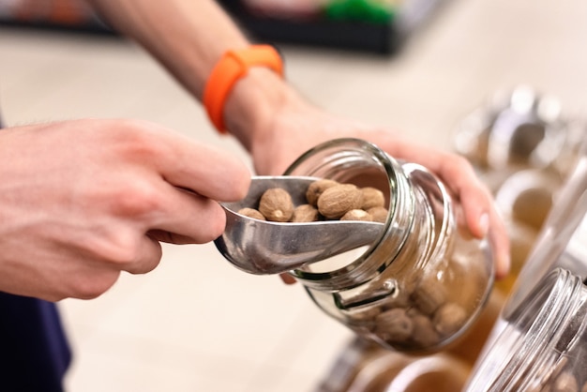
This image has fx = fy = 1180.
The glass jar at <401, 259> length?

0.132 m

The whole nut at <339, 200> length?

0.025 m

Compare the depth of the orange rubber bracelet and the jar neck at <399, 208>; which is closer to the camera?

the jar neck

